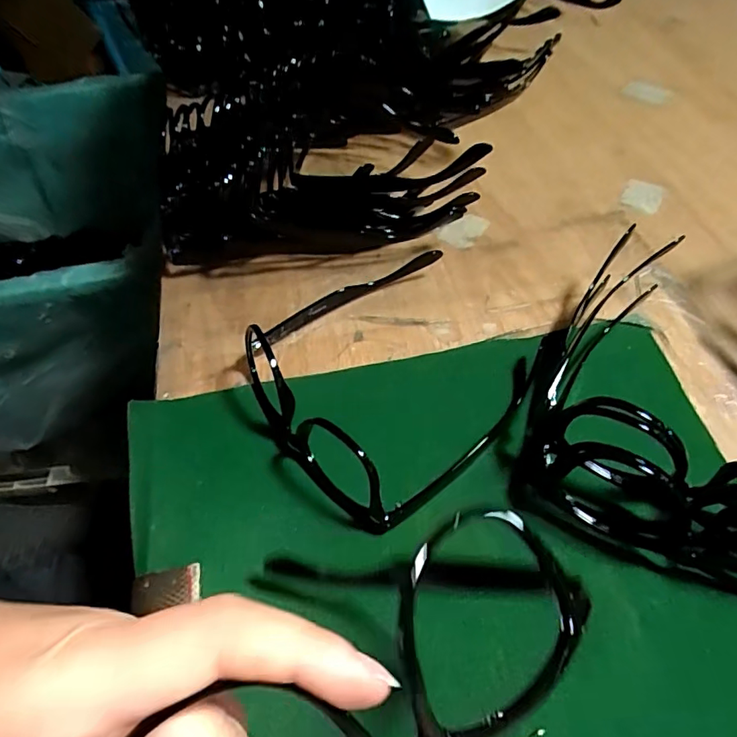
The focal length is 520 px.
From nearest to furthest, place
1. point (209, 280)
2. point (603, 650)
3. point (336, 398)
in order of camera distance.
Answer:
point (603, 650) → point (336, 398) → point (209, 280)

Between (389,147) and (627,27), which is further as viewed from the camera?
(627,27)

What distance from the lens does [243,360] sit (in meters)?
0.346

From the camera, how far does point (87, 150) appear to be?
2.704ft

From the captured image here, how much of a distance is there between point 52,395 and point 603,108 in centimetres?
73.1

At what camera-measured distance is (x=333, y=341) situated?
35.6cm

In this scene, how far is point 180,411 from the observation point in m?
0.323

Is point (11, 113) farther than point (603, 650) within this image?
Yes

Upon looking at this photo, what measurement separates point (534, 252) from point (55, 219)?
0.872 meters

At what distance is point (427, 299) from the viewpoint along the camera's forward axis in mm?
368

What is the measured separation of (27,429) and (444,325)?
65.5 cm

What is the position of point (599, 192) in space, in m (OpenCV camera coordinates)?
(0.186, -0.142, 0.421)

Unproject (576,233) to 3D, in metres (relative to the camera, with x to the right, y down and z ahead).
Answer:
(0.159, -0.103, 0.401)

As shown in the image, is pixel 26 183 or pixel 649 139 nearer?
pixel 649 139

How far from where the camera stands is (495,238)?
404 mm

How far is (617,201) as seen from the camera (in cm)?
41.5

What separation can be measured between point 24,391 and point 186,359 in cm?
47.1

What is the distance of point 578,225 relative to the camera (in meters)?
0.404

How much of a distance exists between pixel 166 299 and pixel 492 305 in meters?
0.233

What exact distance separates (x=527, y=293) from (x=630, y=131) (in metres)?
0.223

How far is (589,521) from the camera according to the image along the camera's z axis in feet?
0.889

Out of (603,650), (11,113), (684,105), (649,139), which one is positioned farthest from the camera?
(11,113)

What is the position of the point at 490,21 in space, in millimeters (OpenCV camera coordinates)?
(114, -324, 489)
